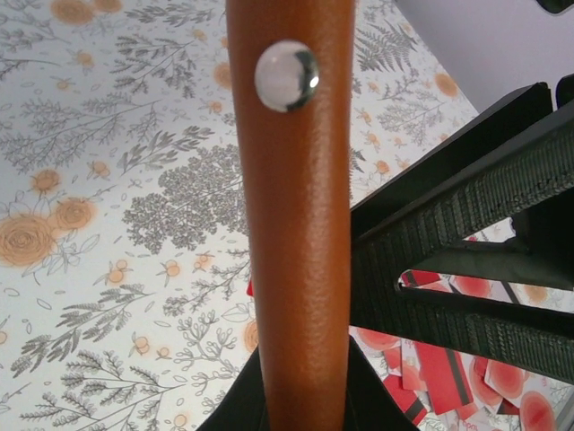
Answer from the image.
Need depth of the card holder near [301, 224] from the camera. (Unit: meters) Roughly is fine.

0.04 meters from the camera.

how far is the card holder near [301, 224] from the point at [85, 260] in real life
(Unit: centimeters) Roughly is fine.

roughly 34 centimeters

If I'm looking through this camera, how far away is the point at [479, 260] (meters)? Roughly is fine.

Estimated at 0.12 meters.

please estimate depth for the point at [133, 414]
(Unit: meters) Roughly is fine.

Approximately 0.30 meters.

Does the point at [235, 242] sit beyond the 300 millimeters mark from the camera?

yes

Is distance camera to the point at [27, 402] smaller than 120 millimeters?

no

